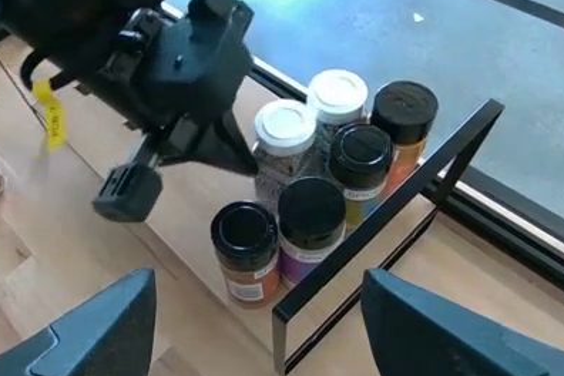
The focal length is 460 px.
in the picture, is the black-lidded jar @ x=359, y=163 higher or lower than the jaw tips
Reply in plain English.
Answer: The black-lidded jar @ x=359, y=163 is higher in the picture.
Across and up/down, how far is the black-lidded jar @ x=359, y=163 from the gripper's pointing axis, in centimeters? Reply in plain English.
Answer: It's 8.7 centimetres to the right and 2.7 centimetres down.
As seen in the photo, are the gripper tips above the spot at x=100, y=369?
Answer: Yes.
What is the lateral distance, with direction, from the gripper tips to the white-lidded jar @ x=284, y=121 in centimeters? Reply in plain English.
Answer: Roughly 3.8 centimetres to the right.
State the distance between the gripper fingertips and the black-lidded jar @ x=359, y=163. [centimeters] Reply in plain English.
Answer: Close to 23.4 centimetres.
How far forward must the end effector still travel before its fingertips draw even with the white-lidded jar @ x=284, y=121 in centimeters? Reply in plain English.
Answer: 24.8 centimetres ahead.
